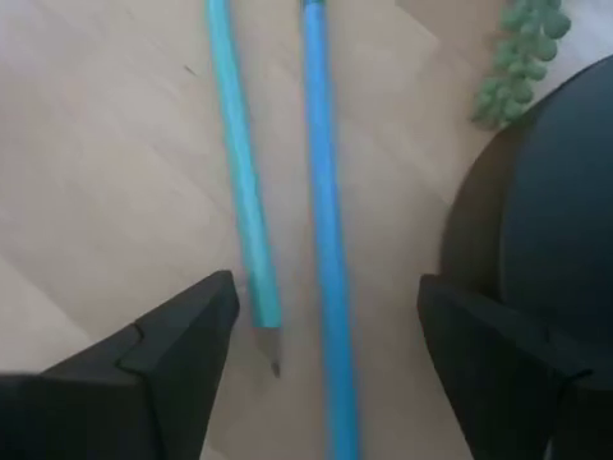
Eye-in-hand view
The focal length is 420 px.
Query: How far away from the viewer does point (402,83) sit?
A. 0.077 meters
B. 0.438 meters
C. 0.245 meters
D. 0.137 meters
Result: D.
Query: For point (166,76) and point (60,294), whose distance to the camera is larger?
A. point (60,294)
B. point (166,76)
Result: B.
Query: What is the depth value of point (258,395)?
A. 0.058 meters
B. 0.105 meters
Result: B.
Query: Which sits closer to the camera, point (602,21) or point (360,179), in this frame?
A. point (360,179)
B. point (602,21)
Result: A.
